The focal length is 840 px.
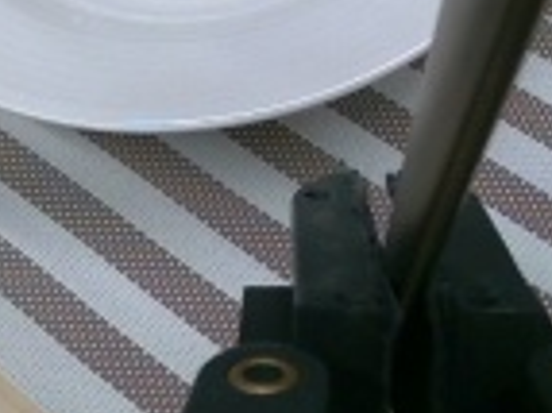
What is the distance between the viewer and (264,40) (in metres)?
0.202

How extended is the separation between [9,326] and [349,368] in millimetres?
155

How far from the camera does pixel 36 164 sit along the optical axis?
0.746ft

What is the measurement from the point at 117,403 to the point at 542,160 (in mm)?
123

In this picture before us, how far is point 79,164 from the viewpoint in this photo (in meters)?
0.226

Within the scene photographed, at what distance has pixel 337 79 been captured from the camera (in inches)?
7.45

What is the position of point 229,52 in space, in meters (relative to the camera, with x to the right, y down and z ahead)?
(-0.011, -0.037, 0.201)

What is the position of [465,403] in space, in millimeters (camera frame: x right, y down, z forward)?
(17, 18, 75)

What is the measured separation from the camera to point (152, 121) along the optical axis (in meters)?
0.188

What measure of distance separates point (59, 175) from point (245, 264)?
0.056 meters

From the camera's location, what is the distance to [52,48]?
207 millimetres

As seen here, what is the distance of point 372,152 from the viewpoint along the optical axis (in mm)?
220

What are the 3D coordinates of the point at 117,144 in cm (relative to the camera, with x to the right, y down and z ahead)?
(-4.2, -1.7, 22.7)

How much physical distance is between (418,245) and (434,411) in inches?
0.60

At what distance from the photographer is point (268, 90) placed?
0.625ft

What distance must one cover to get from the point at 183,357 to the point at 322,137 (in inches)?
2.65

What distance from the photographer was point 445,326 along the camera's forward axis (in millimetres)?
75
